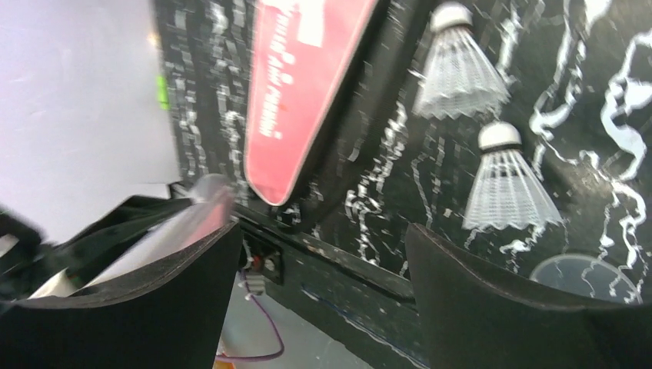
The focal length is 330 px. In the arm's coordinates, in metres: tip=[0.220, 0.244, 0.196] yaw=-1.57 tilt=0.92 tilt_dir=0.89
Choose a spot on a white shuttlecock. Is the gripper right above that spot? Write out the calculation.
White shuttlecock: pixel (510, 201)
Where the gripper would land: (483, 160)
Error right in the image ≈ 0.038 m
Error up in the image ≈ -0.012 m
Image right, in the arm's axes = (cos(yaw), sin(yaw)) = (cos(-1.57), sin(-1.57)) = (0.001, -1.000)
Image up, in the arm's axes = (-sin(yaw), cos(yaw)) = (1.000, 0.001)
Move = error right · image right + error up · image up = 0.038 · (0.001, -1.000) + (-0.012) · (1.000, 0.001) = (-0.012, -0.038) m
Target = tip + move = (0.220, 0.244) + (-0.012, -0.038) = (0.208, 0.206) m
Length of the move = √((-0.012)² + (-0.038)²) = 0.040 m
Lined up (within 0.02 m)? 0.040 ≥ 0.02, so no
